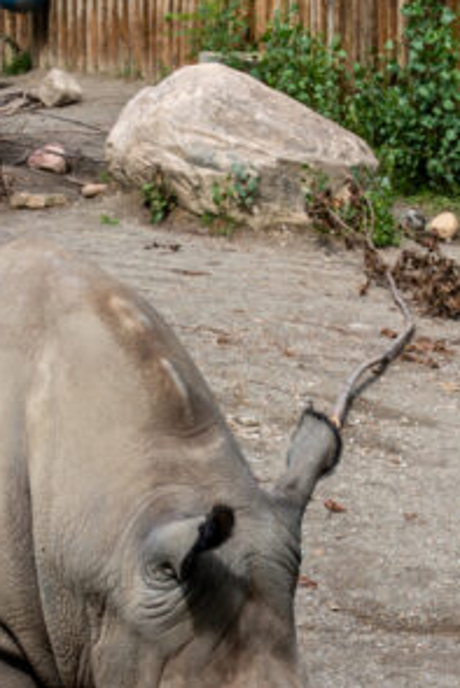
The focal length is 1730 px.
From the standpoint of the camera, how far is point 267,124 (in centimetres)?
1114

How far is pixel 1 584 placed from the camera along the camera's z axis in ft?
13.0

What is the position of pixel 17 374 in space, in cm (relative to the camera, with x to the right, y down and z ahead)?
(-50, 7, 405)

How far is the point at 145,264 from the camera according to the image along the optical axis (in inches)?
394

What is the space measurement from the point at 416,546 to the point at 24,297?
279 centimetres

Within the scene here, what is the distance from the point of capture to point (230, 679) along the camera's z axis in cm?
351

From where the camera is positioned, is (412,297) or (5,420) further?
(412,297)

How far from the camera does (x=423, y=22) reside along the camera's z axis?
12388 millimetres

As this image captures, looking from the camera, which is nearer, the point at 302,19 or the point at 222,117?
the point at 222,117

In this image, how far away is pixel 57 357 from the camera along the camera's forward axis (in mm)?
4000

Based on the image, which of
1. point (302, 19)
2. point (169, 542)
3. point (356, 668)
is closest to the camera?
point (169, 542)

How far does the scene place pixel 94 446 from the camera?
3871 millimetres

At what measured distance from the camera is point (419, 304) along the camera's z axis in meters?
9.49

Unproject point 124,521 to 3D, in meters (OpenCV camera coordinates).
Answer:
(-0.23, 0.39, 3.75)

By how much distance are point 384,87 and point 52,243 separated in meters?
8.65

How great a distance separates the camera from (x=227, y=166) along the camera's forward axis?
10851 mm

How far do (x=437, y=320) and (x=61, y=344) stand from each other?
5486mm

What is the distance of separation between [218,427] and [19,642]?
682 millimetres

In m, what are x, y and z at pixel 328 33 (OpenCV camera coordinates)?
(0.81, -2.56, 14.28)

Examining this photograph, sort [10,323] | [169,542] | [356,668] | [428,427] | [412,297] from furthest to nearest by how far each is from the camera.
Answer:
[412,297] → [428,427] → [356,668] → [10,323] → [169,542]

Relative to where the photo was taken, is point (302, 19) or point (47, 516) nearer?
point (47, 516)

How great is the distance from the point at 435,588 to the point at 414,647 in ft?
1.65

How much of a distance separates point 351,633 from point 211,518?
8.33 feet
